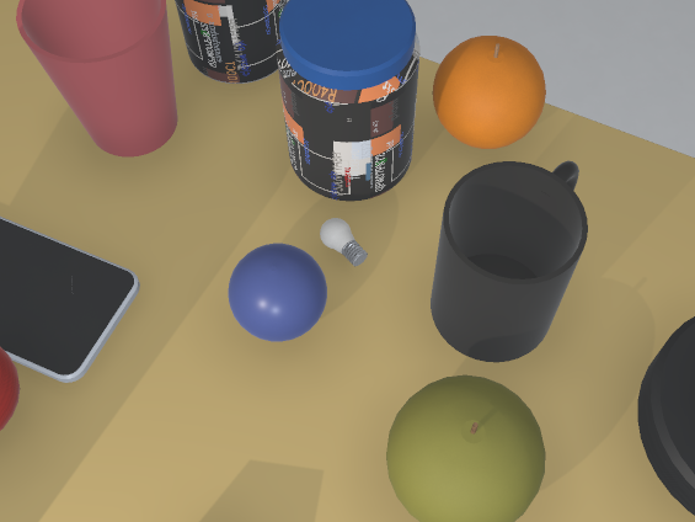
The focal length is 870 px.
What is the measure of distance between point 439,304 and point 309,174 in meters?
0.12

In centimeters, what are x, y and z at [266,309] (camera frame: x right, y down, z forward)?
(-4.4, 2.7, 48.0)

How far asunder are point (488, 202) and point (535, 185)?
0.03 meters

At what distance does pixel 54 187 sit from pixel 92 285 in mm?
85

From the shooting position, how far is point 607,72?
5.898 ft

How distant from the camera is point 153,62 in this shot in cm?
52.2

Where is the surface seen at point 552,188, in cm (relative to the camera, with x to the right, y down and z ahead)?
(11.1, -3.9, 46.4)

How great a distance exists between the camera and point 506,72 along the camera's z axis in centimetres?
53.6

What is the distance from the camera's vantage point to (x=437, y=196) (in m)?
0.57

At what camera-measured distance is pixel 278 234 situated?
0.56 meters

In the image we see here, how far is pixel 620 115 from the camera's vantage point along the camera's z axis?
1741 mm

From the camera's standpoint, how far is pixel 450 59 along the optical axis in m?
0.55

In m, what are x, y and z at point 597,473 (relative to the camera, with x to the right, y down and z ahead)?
(0.140, 0.119, 0.479)

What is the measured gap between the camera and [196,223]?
22.23 inches

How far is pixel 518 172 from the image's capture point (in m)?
0.47
